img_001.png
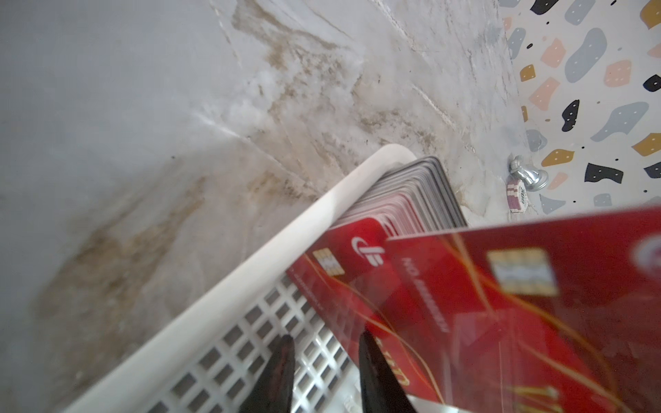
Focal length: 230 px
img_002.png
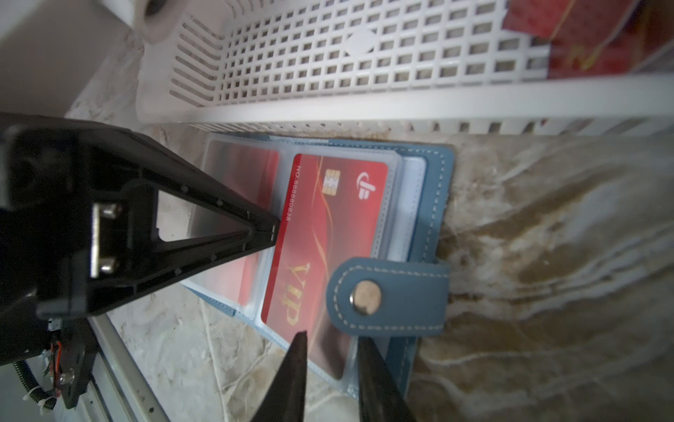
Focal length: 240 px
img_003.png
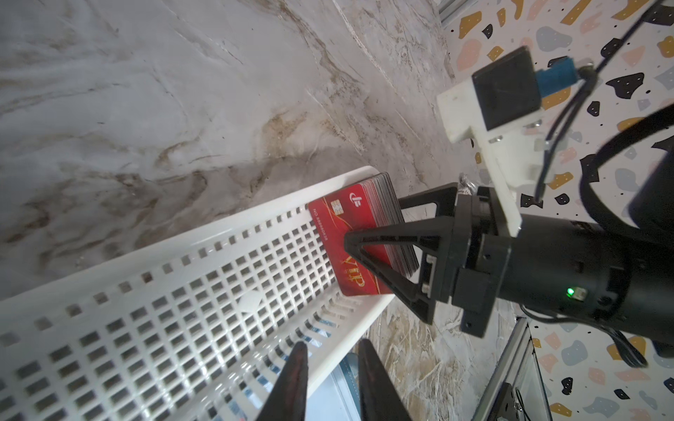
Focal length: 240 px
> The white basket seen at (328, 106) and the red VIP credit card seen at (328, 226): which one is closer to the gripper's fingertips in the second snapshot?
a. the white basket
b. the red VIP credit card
b
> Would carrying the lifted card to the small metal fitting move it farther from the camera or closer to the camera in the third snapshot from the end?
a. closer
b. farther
b
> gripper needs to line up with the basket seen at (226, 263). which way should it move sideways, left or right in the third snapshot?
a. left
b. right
a
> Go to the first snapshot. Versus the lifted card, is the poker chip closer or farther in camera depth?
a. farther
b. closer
a
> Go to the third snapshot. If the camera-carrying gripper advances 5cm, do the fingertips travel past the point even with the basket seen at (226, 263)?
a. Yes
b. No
b
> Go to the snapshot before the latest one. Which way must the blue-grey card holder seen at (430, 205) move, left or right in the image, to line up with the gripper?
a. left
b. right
a
